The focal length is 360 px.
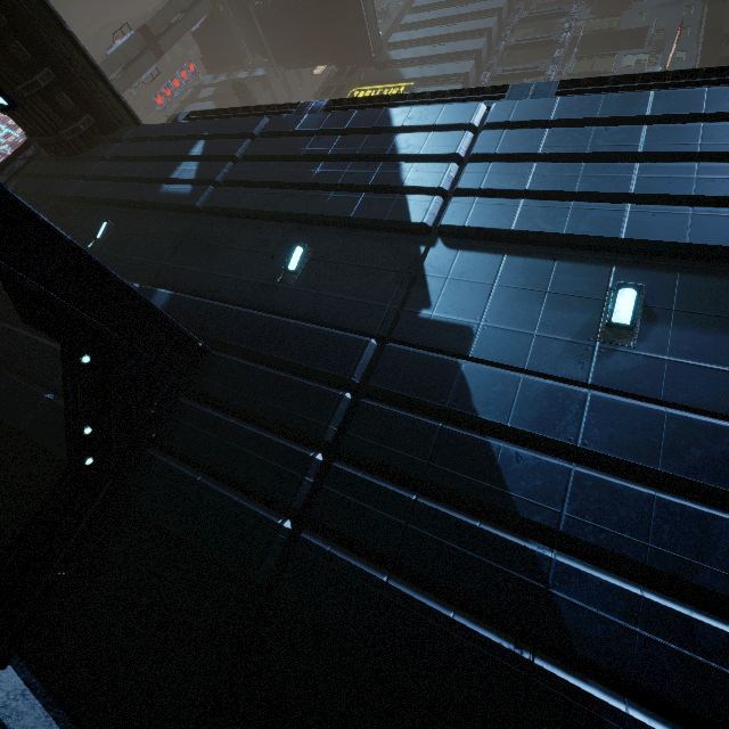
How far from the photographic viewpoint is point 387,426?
4840mm

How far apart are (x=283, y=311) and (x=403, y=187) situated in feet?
11.1

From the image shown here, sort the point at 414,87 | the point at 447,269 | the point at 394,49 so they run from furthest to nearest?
the point at 394,49 → the point at 414,87 → the point at 447,269

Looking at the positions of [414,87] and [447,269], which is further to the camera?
[414,87]

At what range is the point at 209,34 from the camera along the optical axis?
39875 millimetres

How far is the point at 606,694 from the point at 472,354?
12.1ft

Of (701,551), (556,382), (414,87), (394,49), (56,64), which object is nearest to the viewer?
(701,551)

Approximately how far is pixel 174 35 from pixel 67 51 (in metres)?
30.2

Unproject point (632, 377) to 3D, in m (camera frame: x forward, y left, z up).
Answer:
(4.47, -3.29, -0.16)

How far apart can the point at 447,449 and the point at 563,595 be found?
1.77 meters

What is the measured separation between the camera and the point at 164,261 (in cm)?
856

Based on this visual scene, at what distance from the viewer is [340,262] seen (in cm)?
688

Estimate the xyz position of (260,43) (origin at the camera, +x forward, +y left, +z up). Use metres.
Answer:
(36.75, 10.51, 32.33)

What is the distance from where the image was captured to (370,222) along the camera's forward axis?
6.92 metres

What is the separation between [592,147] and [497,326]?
3740 mm

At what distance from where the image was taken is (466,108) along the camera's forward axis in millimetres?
7676

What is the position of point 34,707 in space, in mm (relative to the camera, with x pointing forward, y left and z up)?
(4391, 3972, -4137)

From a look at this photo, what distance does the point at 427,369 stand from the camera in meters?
5.07

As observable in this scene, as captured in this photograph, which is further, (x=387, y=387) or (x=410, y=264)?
(x=410, y=264)

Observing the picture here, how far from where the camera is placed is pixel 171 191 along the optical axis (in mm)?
9633

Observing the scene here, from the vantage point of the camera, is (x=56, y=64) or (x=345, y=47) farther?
(x=345, y=47)

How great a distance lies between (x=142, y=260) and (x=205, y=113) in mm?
7416

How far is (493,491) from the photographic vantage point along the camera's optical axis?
4.12 m
